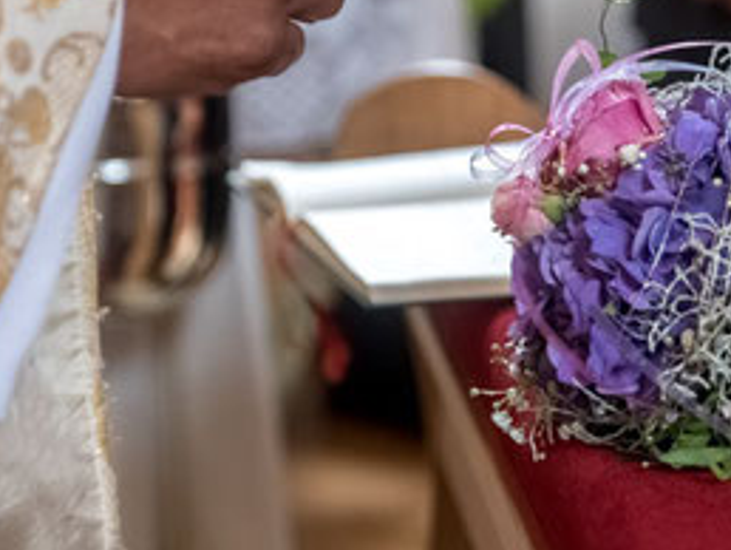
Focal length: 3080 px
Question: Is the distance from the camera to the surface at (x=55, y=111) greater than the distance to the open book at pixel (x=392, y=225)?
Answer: no

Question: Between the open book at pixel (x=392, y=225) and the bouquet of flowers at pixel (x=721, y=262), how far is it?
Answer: 1.4 ft

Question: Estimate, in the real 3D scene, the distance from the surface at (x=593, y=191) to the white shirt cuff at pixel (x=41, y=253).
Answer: 0.8 ft

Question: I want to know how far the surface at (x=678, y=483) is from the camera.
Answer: 4.3 ft

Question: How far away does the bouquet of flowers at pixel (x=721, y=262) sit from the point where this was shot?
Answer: 4.2 ft

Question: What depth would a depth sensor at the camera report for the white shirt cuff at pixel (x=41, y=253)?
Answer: 4.4 ft

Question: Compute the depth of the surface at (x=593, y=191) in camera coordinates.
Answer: 4.4 ft

